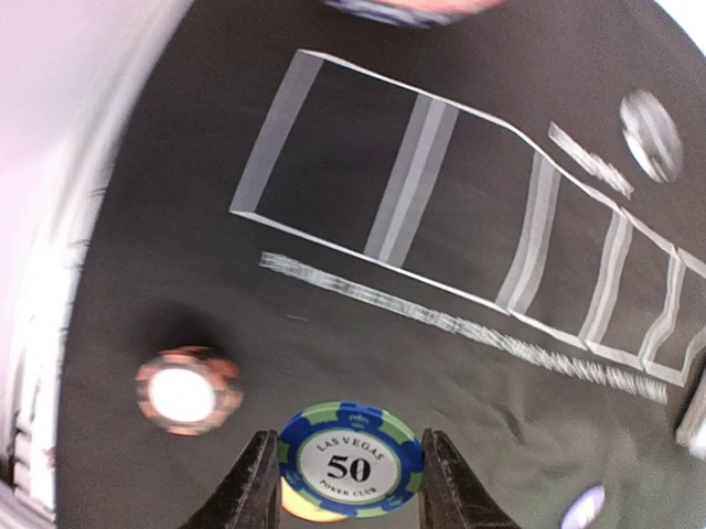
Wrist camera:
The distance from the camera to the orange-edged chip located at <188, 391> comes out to 152mm.
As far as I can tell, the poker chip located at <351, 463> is 81mm from the camera.
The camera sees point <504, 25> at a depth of 192mm.
